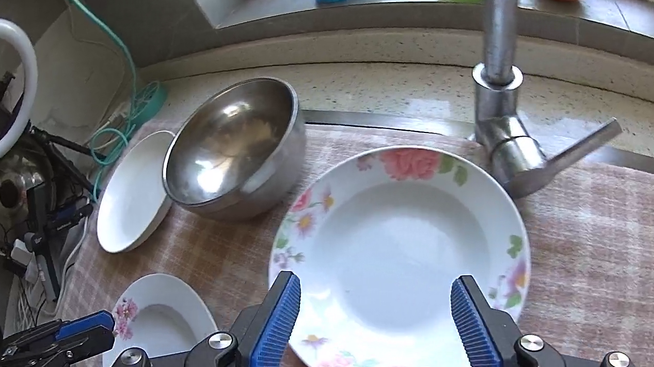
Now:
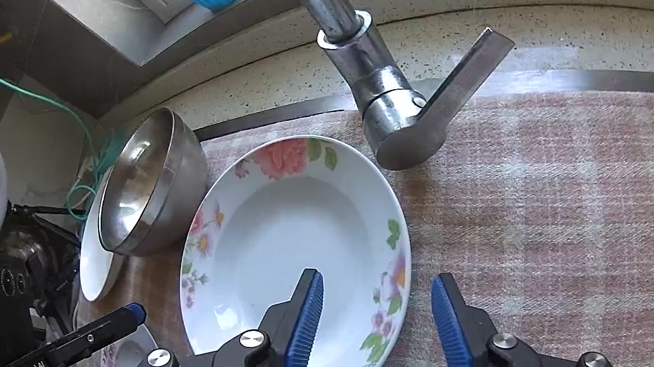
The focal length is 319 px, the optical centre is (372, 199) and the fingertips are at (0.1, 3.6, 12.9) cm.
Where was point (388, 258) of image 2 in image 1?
[507, 264]
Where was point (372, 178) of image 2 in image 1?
[499, 200]
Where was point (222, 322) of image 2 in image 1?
[316, 303]
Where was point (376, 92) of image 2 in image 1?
[507, 133]
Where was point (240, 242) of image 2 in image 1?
[345, 228]
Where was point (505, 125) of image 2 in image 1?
[583, 183]
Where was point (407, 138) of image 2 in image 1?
[531, 177]
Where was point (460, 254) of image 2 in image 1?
[544, 273]
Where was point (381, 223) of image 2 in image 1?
[502, 237]
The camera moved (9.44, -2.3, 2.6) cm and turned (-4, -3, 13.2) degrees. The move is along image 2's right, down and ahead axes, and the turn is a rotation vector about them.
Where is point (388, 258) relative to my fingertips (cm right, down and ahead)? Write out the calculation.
Same point in image 1: (507, 264)
Lens distortion: too large to triangulate
Depth ≈ 16.1 cm
Right of the camera = (x - centre x) * depth / focal length = (388 - 372) * 16.1 / 319 = 0.8 cm
Down from the camera = (y - centre y) * depth / focal length = (258 - 199) * 16.1 / 319 = 3.0 cm
From the fingertips = (right, down, depth) - fingertips = (0.8, 3.0, 16.1) - (0.1, 3.6, 12.9) = (0.7, -0.6, 3.2) cm
If I closed now, would that point be between the fingertips? no
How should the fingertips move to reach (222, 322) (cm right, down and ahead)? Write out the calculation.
Same point in image 1: (316, 303)
Lens distortion: too large to triangulate
Depth ≈ 20.0 cm
Right of the camera ≈ -10.9 cm
Down from the camera ≈ 9.0 cm
From the fingertips = (right, down, depth) - fingertips = (-10.9, 9.0, 20.0) - (0.1, 3.6, 12.9) = (-11.0, 5.4, 7.1) cm
If I closed now, would that point be between the fingertips? no
